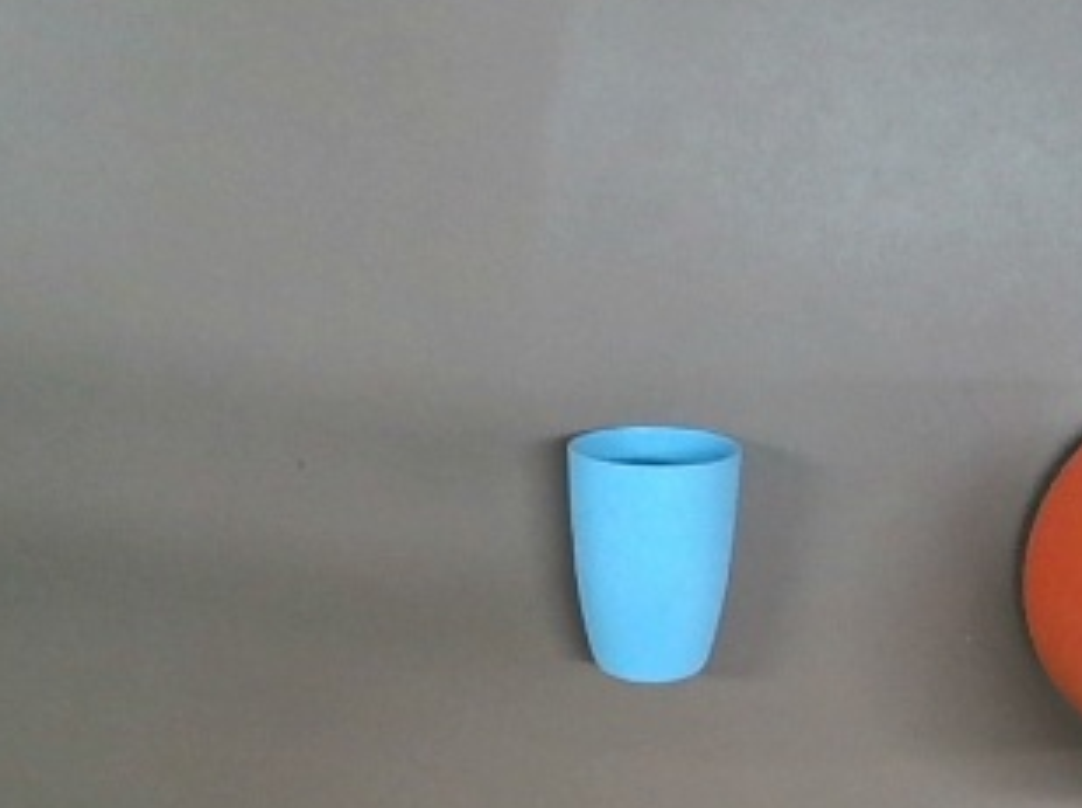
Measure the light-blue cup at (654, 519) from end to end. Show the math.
True size ≈ 12.0 cm
Edge pixels: (654, 428), (654, 680)
Size in the image = 680 − 428 = 252 px
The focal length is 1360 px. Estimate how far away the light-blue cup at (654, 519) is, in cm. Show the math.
Depth = focal length × true size ÷ size in the image = 1360 × 12.0 ÷ 252 = 64.8 cm
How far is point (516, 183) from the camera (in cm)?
63.6
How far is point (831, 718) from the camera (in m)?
0.682
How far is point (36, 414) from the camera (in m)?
0.644
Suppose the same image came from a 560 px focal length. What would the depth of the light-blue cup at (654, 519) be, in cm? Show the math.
Depth = focal length × true size ÷ size in the image = 560 × 12.0 ÷ 252 = 26.7 cm
